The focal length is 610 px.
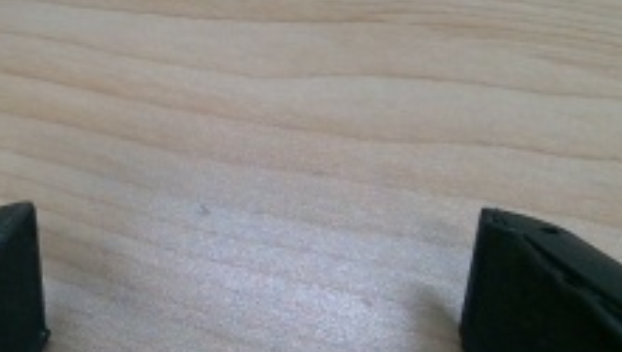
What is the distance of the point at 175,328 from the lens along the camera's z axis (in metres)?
0.100

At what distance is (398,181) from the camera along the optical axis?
12.3cm

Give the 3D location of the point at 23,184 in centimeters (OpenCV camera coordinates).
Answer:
(-5.4, 0.1, 10.9)

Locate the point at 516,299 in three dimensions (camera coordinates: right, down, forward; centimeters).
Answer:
(2.6, 1.6, 8.4)

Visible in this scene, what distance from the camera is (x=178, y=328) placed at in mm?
100

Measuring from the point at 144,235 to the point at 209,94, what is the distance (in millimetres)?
35

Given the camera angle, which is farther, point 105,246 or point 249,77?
point 249,77

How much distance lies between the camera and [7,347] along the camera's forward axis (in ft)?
0.235

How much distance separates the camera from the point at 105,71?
12.7 centimetres

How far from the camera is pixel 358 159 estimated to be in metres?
0.124

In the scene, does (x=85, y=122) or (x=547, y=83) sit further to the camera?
(x=547, y=83)

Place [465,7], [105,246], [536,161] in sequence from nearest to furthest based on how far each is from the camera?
1. [105,246]
2. [536,161]
3. [465,7]

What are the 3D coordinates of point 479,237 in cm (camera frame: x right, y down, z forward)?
(2.4, 0.9, 9.3)

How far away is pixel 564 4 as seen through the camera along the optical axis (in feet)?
0.515

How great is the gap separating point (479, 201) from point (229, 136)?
0.050m

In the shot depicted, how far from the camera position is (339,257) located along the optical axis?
0.112 m

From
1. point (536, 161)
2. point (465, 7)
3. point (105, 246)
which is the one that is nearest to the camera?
point (105, 246)

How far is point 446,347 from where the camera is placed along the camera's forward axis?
0.348 ft

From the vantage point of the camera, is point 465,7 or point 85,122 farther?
point 465,7

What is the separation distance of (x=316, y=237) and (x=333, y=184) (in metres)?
0.012

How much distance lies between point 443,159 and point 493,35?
3.8 cm

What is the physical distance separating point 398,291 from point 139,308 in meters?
0.045

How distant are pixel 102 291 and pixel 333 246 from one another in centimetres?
4.2
